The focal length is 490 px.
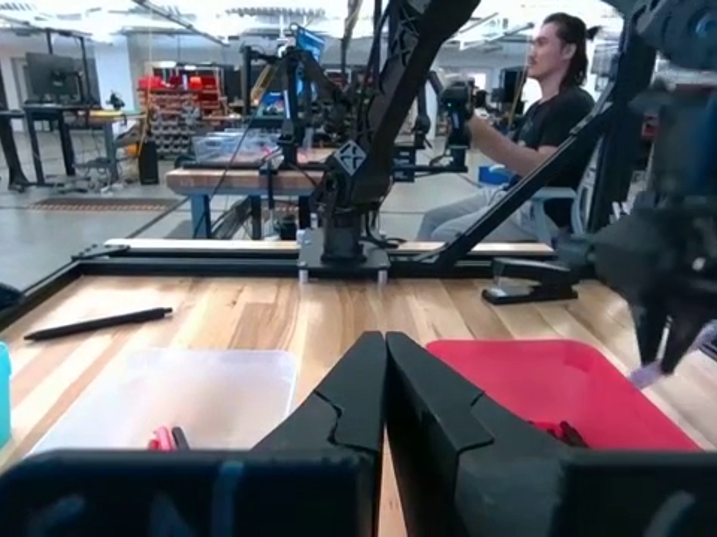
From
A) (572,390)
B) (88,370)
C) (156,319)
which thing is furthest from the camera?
(156,319)

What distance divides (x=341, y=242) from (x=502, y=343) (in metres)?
0.36

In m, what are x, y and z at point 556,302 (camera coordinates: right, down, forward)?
(0.252, 0.043, 0.623)

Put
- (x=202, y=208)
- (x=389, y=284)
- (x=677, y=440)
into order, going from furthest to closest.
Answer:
(x=202, y=208) > (x=389, y=284) > (x=677, y=440)

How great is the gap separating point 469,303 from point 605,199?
248mm

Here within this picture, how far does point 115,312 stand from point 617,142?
0.67 meters

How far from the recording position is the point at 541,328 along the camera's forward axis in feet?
1.80

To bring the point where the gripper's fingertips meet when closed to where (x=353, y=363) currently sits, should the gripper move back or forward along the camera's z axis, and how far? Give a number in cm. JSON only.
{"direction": "back", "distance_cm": 2.5}

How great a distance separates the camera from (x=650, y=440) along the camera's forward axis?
0.29m

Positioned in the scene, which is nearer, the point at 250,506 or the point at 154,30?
the point at 250,506

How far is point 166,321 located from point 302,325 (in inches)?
6.05

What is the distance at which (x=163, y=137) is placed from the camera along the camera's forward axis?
4.61m

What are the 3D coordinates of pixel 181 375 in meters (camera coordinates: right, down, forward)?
(-0.131, 0.079, 0.353)

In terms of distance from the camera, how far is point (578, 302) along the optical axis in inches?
24.61

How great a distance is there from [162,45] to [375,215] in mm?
4532

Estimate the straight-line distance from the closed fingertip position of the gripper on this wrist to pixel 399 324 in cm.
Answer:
44.5

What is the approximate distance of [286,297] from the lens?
0.61 meters

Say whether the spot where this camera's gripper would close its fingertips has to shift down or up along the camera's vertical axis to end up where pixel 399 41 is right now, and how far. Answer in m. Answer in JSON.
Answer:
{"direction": "up", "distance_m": 0.293}

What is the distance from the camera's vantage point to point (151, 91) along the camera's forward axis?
4.45 m

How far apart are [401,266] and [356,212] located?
9.9 cm

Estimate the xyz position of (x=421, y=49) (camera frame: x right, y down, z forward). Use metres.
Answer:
(0.075, -0.259, 0.574)

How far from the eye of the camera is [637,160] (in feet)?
2.12

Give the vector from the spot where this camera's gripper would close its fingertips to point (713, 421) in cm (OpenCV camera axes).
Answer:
(27.8, 10.3, 28.2)

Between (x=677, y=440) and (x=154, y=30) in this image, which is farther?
(x=154, y=30)

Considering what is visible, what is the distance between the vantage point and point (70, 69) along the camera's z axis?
4.26m

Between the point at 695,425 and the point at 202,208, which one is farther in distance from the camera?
the point at 202,208

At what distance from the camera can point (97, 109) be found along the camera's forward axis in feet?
14.65
